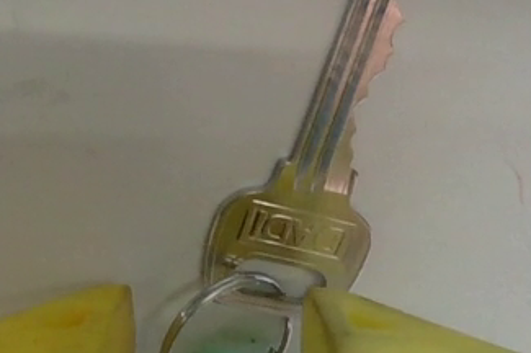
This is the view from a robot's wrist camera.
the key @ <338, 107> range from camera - 9.3 cm
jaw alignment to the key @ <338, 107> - 1.7 cm to the right, then 2.8 cm up
